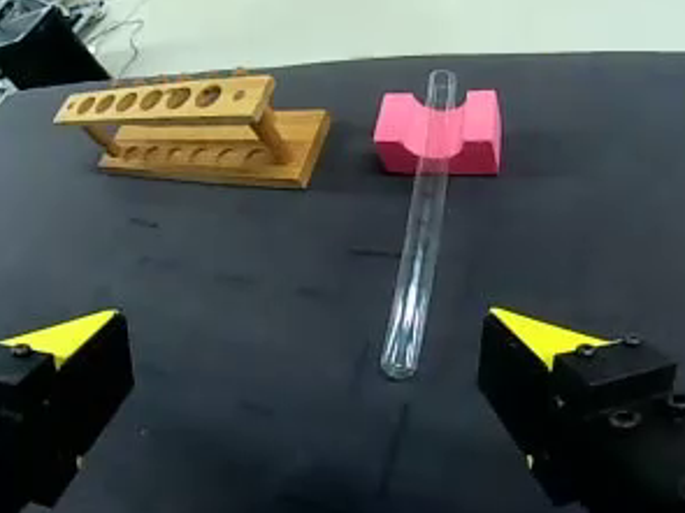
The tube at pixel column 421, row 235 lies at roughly 12 inches from the camera.
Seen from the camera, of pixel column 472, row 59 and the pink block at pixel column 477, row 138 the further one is pixel column 472, row 59.
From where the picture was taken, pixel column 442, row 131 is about 12 inches away.
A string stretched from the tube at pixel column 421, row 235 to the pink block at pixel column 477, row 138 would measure 3 inches.
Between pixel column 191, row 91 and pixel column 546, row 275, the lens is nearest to pixel column 546, row 275.
